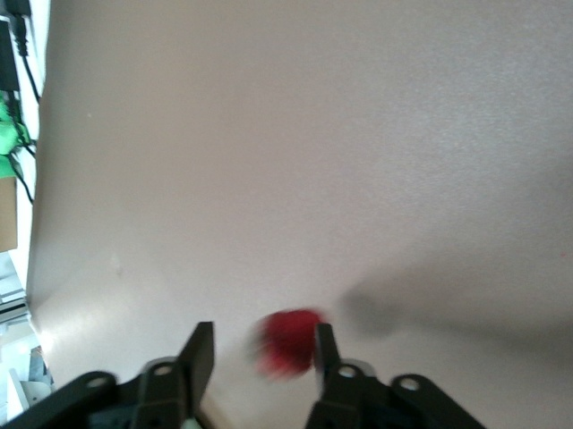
Any blurred red strawberry in view?
yes
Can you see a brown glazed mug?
no
